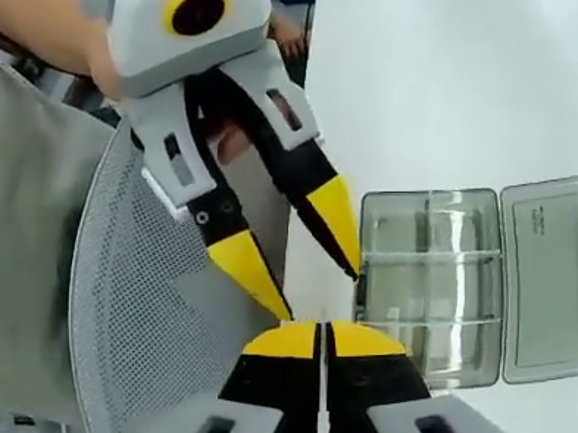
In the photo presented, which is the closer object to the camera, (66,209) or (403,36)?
(66,209)

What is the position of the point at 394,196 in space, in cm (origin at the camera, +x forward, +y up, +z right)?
(24.5, 1.5, 8.7)

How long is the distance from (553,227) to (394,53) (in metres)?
0.282

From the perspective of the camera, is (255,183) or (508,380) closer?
(508,380)

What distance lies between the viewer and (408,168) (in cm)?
29.4

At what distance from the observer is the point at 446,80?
0.304 metres

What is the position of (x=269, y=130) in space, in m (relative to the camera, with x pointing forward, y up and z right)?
(0.142, 0.040, -0.009)

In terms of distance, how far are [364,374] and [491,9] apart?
499mm

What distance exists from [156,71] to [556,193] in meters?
0.294

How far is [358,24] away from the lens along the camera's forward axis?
37.6 centimetres

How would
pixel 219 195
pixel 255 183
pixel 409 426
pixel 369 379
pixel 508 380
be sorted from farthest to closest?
1. pixel 255 183
2. pixel 508 380
3. pixel 219 195
4. pixel 369 379
5. pixel 409 426

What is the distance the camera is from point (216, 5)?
97 millimetres

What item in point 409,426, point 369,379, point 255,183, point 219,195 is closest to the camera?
point 409,426

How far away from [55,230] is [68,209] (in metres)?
0.021

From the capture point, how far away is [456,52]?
31.0cm

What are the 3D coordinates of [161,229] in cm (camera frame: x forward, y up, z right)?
(26.2, -1.3, -11.5)

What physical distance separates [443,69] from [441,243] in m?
0.213

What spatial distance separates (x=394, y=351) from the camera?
0.084m

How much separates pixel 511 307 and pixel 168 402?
29.7 centimetres

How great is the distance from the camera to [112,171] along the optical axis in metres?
0.234

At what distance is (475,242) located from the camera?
0.248m

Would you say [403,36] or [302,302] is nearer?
[302,302]

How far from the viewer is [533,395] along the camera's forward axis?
0.184m
